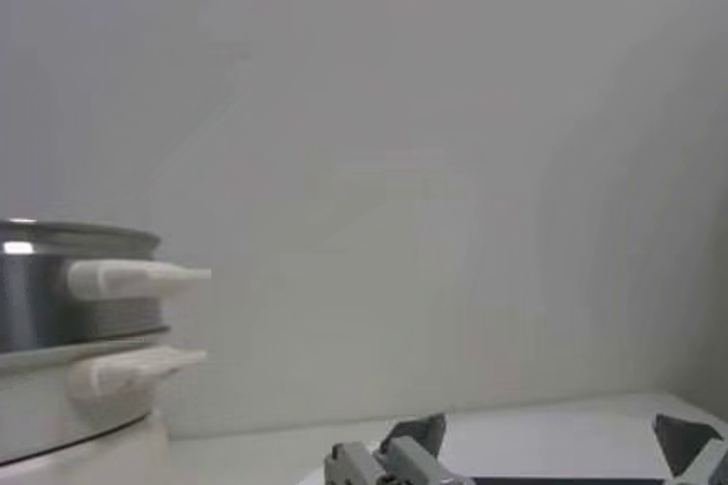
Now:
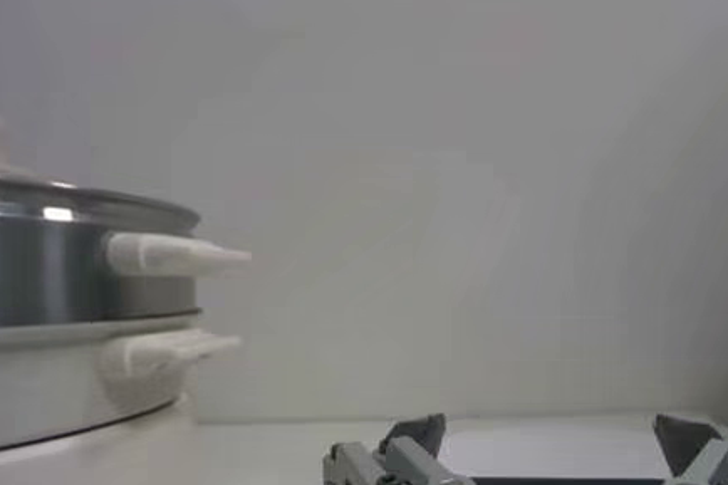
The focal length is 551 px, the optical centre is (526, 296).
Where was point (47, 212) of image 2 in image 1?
[7, 246]
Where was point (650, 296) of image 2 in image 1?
[609, 283]
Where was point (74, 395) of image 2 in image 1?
[45, 416]
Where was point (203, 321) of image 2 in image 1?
[171, 337]
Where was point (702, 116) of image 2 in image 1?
[647, 107]
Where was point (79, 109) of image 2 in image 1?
[35, 141]
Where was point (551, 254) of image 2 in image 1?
[510, 250]
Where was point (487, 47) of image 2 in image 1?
[433, 54]
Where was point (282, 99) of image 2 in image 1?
[237, 118]
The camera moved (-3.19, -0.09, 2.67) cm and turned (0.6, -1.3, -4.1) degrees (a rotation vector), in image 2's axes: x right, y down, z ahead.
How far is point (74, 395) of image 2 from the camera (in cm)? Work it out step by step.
Same point in image 1: (45, 416)
Lens distortion: small
With the camera's turn undone = (45, 416) rotated by (-0.6, 1.3, 4.1) degrees = (58, 386)
Shift in x = 58 - 74 = -16 px
Pixels from centre = 58 - 526 = -468 px
Depth = (focal length * move right - pixels from centre * move ahead) / shift = (551 * (-3.19) - (-468) * 2.67) / (-16) = (-1757.69 - (-1249.56)) / (-16) = -508.13 / (-16) = 31.8 cm
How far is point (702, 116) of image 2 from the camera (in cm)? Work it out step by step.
Same point in image 1: (647, 107)
Lens distortion: small
With the camera's turn undone = (647, 107) rotated by (-0.6, 1.3, 4.1) degrees = (673, 122)
Shift in x = 673 - 702 = -29 px
Pixels from centre = 673 - 526 = 147 px
Depth = (focal length * move right - pixels from centre * move ahead) / shift = (551 * (-3.19) - 147 * 2.67) / (-29) = (-1757.69 - 392.49) / (-29) = -2150.18 / (-29) = 74.1 cm
